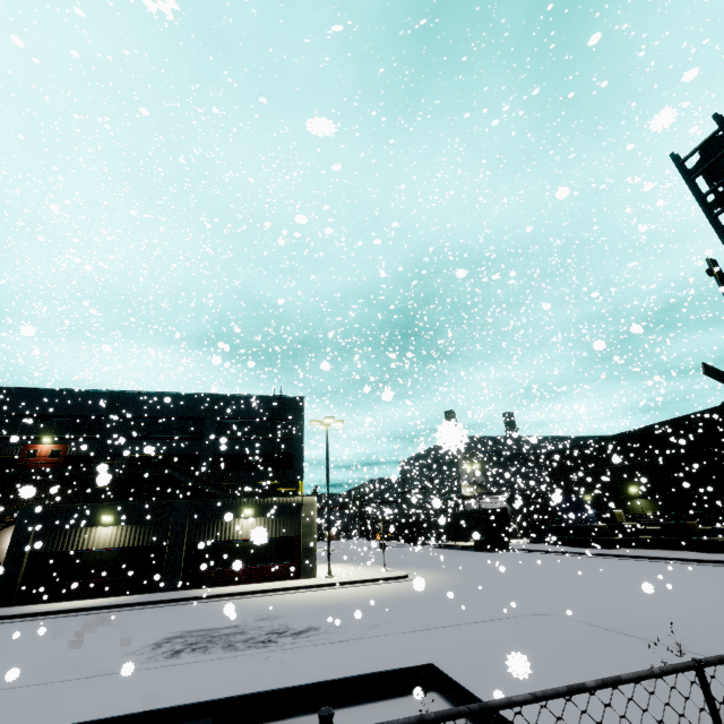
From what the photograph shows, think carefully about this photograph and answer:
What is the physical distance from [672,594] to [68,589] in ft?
95.0

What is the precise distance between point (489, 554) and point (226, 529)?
24.1 metres

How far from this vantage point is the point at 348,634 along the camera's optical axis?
37.1 feet

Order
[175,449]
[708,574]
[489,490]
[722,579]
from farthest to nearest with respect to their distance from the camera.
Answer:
1. [489,490]
2. [175,449]
3. [708,574]
4. [722,579]

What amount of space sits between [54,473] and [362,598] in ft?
78.7

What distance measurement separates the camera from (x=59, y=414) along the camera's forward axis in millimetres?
30281

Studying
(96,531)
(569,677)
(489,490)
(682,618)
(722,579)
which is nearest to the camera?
(569,677)

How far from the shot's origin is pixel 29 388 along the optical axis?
30.4 m

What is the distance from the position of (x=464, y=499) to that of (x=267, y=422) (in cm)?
3247

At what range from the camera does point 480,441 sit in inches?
2265

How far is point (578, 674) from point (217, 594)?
699 inches

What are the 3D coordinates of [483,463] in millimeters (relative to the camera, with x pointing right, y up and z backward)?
(18854, -15697, -56125)

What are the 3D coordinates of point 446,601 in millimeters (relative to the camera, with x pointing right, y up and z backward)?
(3519, -9992, -15117)

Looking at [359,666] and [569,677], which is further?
[359,666]

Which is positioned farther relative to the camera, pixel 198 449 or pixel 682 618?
pixel 198 449

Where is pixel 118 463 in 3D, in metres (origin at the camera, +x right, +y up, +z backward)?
(-20.12, -8.36, -29.88)

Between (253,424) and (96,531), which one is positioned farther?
(253,424)

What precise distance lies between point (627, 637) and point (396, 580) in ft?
47.1

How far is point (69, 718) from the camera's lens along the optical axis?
628 cm

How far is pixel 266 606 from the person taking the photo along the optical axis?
53.2ft

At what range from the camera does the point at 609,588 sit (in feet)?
51.1

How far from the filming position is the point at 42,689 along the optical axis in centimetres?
766

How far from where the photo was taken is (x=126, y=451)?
952 cm
